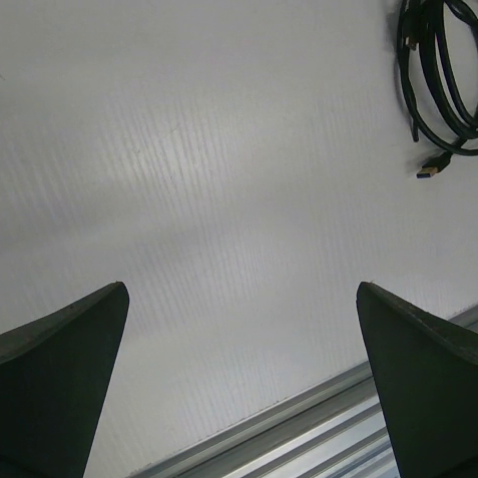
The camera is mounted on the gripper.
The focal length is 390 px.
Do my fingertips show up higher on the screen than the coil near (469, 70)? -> No.
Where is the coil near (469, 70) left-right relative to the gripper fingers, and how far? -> Right: 18.7 cm.
